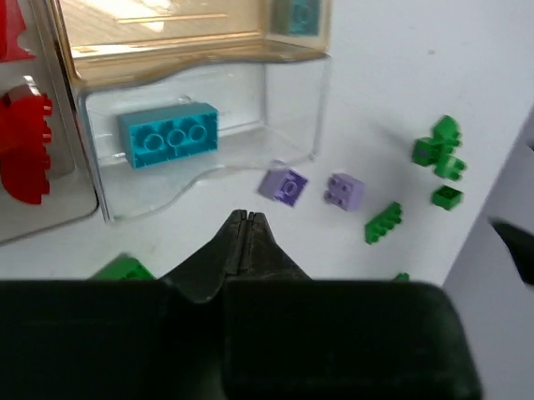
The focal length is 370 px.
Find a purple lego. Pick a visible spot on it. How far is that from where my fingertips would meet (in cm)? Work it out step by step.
Where the fingertips would meet: at (248, 220), depth ≈ 14.9 cm
Purple lego: at (345, 193), depth ≈ 39.1 cm
Forward = object depth − fingertip depth = 39.1 − 14.9 = 24.2 cm
Right of the fingertips ≈ 9.4 cm
Down from the fingertips ≈ -0.1 cm
Straight-line distance = √(forward² + right² + down²) = √(24.2² + 9.4² + (-0.1)²) = 26.0 cm
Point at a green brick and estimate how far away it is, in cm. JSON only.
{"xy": [447, 198], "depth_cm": 54.9}
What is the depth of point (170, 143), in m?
0.254
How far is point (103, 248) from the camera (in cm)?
28.0
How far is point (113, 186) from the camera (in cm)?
26.6
